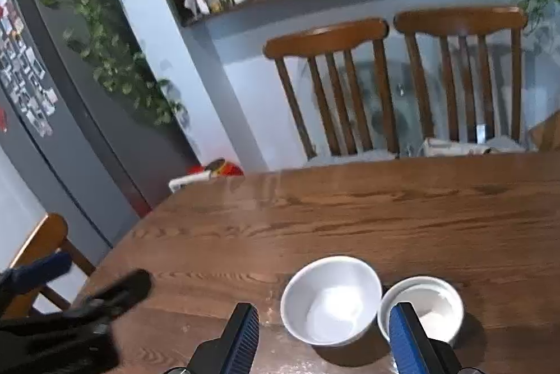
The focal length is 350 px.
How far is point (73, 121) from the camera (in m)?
0.99
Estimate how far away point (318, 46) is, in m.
1.08
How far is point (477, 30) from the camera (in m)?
0.91
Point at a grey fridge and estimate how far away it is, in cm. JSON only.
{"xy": [96, 163], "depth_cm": 112.9}
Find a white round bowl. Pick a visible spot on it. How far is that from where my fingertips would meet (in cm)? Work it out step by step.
Where the fingertips would meet: pixel (328, 317), depth ≈ 12.9 cm
White round bowl: pixel (329, 302), depth ≈ 42.7 cm
Ahead = object depth - fingertip depth = 42.7 - 12.9 = 29.8 cm
Right of the fingertips ≈ 0.4 cm
Down from the fingertips ≈ 6.5 cm
Distance = sqrt(ahead^2 + right^2 + down^2) = sqrt(29.8^2 + 0.4^2 + 6.5^2) = 30.5 cm
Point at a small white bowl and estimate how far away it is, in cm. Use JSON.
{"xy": [435, 302], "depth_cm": 34.4}
